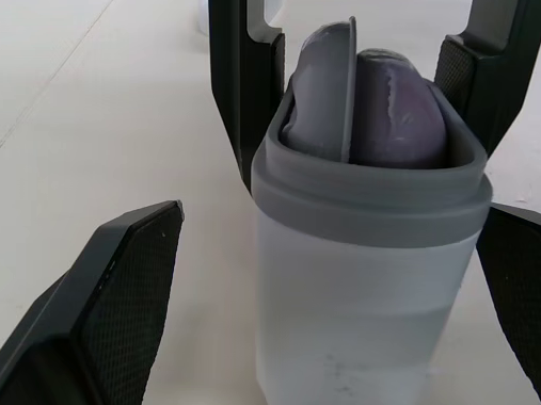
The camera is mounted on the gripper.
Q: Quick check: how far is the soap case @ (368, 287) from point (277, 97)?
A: 5.6 centimeters.
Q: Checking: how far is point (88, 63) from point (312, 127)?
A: 25.5 centimeters.
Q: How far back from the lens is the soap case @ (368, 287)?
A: 7.1 centimeters.
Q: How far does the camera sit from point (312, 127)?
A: 7.3 centimeters.
